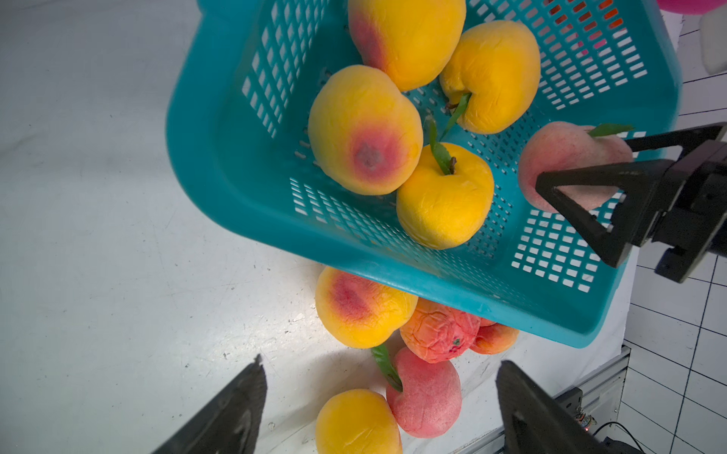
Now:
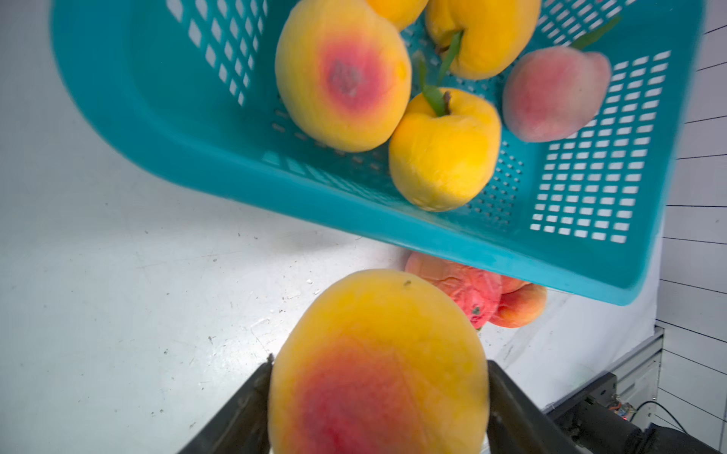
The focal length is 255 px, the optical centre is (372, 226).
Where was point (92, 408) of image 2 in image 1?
[122, 412]
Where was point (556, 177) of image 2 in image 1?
[538, 223]
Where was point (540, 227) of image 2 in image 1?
[519, 265]
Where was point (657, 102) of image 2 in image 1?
hidden
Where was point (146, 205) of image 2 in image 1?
[178, 241]
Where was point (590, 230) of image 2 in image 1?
[561, 276]
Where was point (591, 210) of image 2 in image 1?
[564, 258]
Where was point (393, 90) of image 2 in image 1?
[403, 169]
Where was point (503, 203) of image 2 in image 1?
[489, 239]
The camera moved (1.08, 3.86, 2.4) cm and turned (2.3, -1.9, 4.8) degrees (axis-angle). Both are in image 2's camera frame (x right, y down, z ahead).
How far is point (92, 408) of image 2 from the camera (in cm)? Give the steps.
Match in image 1: (122, 412)
Lens distortion: small, but non-square pixels can throw off triangulation
Estimated depth ~ 15.0 cm
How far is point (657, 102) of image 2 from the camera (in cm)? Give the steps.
Match in image 1: hidden, so can't triangulate
Estimated depth ~ 22.6 cm
